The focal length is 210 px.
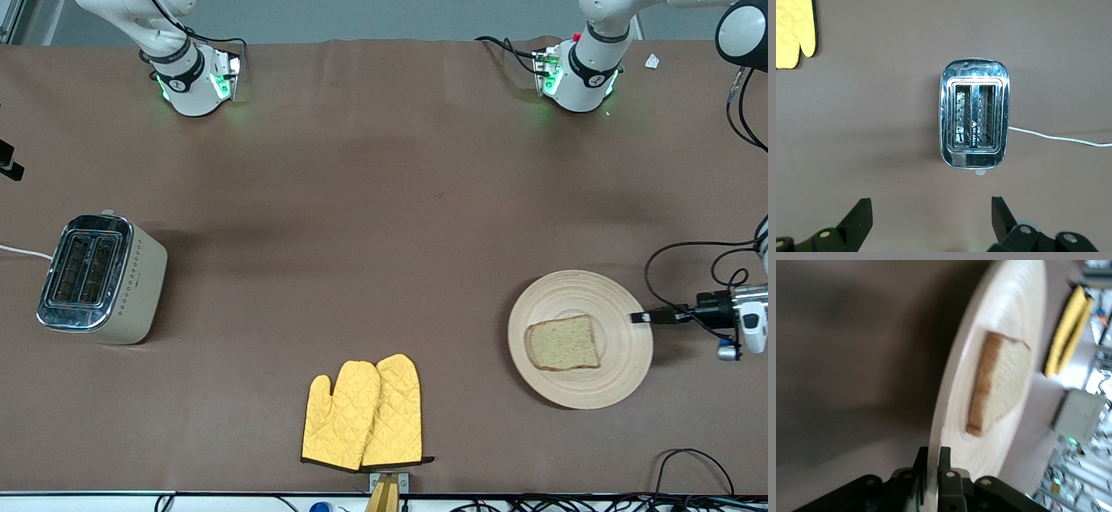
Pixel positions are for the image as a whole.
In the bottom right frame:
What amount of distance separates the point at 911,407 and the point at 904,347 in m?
0.064

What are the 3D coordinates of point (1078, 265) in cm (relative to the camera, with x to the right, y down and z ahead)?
(32.1, -28.8, 49.9)

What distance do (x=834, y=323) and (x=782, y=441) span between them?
0.081 metres

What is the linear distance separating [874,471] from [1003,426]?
0.624ft

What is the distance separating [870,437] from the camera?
18.9 cm

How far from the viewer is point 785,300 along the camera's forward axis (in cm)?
11.4

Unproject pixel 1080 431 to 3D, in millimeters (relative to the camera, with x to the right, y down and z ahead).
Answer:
(650, 216, 991)

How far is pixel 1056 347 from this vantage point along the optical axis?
1.716 feet

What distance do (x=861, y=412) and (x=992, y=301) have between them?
0.482 ft

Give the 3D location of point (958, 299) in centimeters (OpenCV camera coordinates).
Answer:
(1.5, -8.8, 21.6)

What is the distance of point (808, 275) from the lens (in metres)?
0.118

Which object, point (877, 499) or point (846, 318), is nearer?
point (877, 499)

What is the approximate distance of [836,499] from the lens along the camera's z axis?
9.6cm

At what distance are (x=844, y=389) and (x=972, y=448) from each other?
161mm

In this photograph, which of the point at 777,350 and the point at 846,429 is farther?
the point at 846,429

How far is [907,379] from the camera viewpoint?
19.9 cm

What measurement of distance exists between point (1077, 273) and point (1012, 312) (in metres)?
0.427

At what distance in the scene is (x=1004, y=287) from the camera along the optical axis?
0.196 m

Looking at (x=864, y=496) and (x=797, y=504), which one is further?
(x=797, y=504)

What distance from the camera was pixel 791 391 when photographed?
0.129 metres

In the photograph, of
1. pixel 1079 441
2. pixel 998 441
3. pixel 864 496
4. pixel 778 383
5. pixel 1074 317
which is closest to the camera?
pixel 864 496

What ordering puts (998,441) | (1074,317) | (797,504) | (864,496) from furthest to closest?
(1074,317), (998,441), (797,504), (864,496)

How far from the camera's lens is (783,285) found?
11.2cm
